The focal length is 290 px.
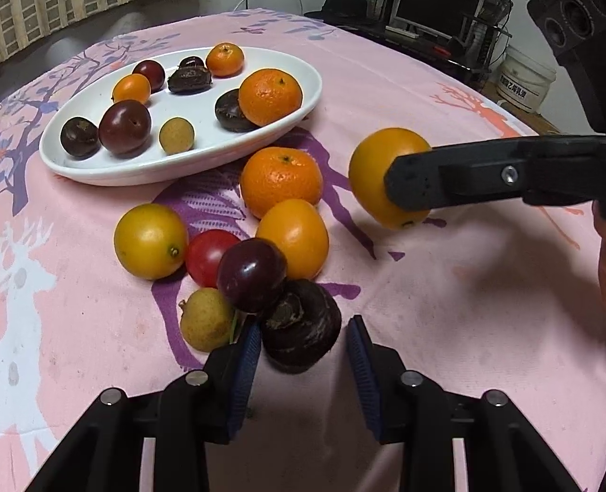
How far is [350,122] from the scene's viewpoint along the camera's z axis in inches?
9.52

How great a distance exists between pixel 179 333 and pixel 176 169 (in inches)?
3.52

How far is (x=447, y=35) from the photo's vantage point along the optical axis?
0.993 meters

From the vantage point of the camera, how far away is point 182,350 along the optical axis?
4.61 inches

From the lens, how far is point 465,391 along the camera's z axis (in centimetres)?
11.1

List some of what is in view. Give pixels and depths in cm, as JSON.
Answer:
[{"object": "mandarin", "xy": [281, 181], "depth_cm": 14.2}, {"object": "smooth orange fruit", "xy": [293, 237], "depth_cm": 12.2}, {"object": "dark chestnut", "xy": [303, 343], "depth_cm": 10.2}, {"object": "oval white plate", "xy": [194, 103], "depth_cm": 24.0}, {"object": "dark plum", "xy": [251, 275], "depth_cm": 9.4}, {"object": "tan longan", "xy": [206, 320], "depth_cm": 10.4}]

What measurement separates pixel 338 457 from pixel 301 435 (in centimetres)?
1.8

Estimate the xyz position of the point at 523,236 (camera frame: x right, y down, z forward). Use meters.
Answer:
(0.169, -0.008, 0.176)

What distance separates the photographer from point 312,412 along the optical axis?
10.5 cm

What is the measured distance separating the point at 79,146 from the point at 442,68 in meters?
1.082

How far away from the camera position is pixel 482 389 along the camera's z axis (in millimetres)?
110

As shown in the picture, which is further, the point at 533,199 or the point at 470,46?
the point at 470,46

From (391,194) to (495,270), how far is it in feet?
0.391

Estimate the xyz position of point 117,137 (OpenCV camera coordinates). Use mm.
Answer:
(-129, -77, 163)

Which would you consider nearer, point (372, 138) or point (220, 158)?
point (372, 138)

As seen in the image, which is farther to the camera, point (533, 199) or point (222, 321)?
point (222, 321)

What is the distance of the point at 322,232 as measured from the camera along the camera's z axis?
12.8 cm

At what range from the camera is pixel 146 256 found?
0.381ft
